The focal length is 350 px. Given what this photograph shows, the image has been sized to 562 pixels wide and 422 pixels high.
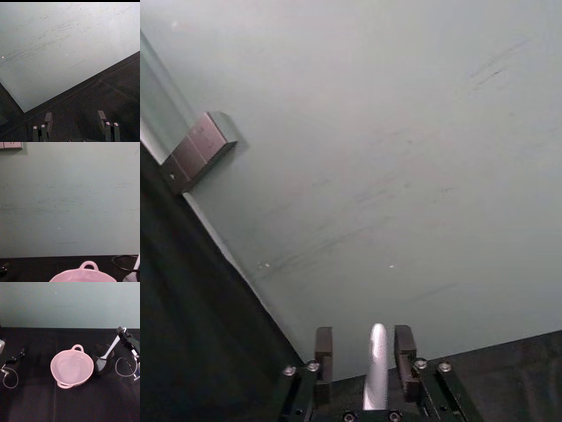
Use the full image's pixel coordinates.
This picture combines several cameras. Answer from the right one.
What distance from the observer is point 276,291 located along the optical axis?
94.0cm

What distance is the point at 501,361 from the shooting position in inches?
14.16

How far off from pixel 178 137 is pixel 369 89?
1.758ft

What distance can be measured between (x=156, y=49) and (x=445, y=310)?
91.4 centimetres

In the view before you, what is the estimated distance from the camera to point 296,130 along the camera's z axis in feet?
2.464

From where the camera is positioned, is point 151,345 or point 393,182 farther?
point 151,345

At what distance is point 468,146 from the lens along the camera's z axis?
62.6 centimetres

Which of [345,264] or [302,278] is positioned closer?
[345,264]

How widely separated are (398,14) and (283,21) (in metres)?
0.235

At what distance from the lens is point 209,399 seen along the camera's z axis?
0.863 metres

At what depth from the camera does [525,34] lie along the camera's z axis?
1.778ft

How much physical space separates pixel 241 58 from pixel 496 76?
52.0 cm

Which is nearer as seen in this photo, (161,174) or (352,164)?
(352,164)

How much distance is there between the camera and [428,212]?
2.278 ft

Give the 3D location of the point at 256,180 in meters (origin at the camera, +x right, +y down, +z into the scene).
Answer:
(-0.231, -0.076, 0.838)

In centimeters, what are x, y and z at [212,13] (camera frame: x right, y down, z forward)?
(-30.0, -42.8, 73.4)

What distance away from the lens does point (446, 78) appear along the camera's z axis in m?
0.605
